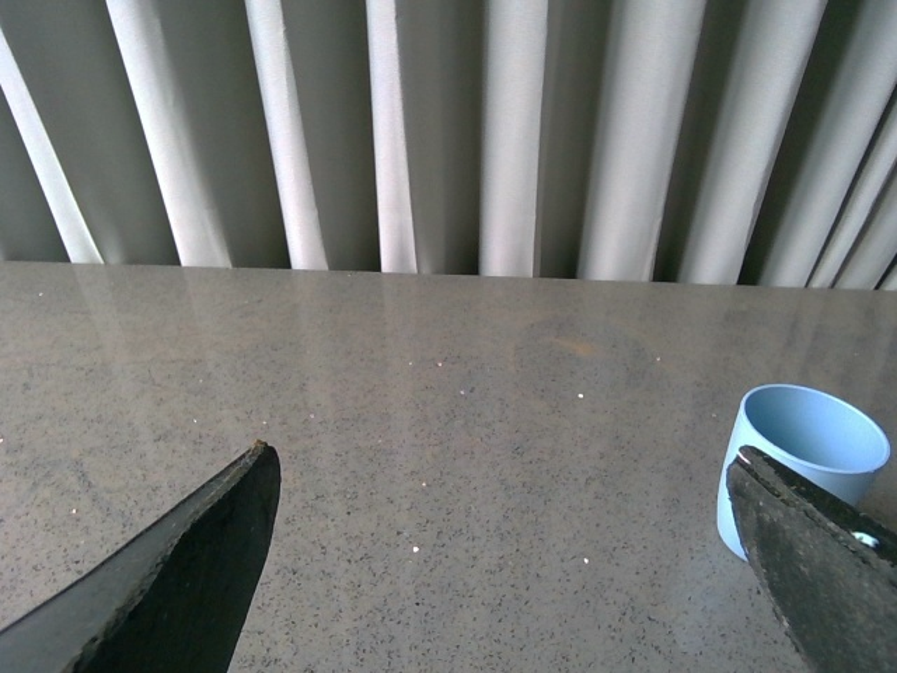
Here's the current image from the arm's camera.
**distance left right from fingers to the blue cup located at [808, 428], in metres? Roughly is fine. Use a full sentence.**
To line the gripper up with the blue cup located at [808, 428], it needs to move 0.23 meters to the right.

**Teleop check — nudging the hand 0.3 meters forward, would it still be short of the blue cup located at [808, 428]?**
no

